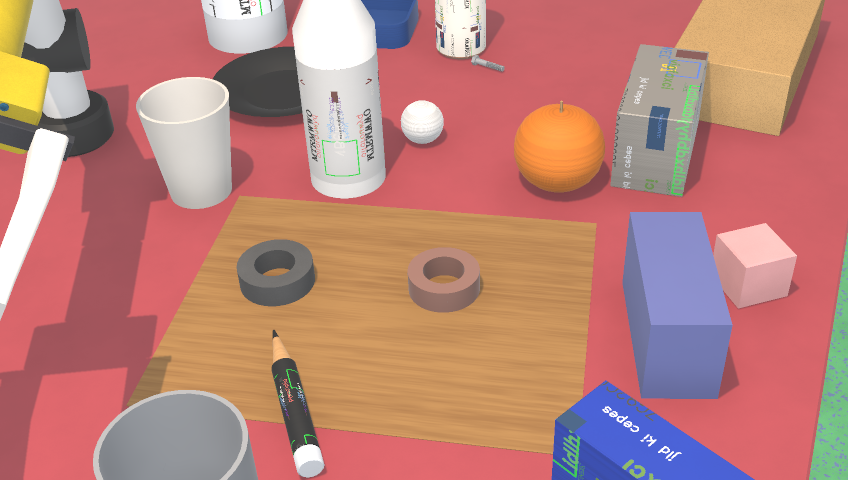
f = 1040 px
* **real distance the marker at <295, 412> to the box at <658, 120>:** 38.6 centimetres
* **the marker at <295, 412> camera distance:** 68.5 centimetres
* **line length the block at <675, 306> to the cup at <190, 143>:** 41.3 centimetres
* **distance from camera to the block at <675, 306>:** 67.9 centimetres
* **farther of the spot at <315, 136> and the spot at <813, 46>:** the spot at <813, 46>
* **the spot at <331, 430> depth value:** 69.6 centimetres
